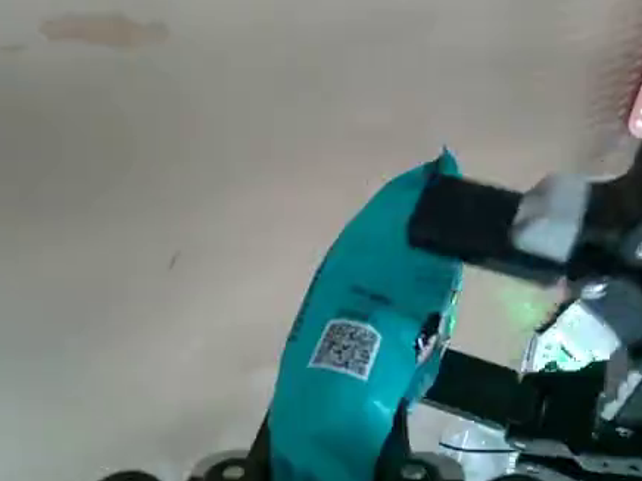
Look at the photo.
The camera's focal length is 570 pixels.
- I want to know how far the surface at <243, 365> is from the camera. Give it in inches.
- The surface at <243, 365> sits about 25.2 inches away.
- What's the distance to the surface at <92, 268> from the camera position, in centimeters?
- I'd estimate 49.3 centimeters.
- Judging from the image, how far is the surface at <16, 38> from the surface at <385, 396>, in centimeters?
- 37.2 centimeters
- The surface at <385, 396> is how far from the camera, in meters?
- About 0.122 meters from the camera.
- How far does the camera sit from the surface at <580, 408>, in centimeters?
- 18.1 centimeters from the camera.
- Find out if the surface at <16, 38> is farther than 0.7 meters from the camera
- no
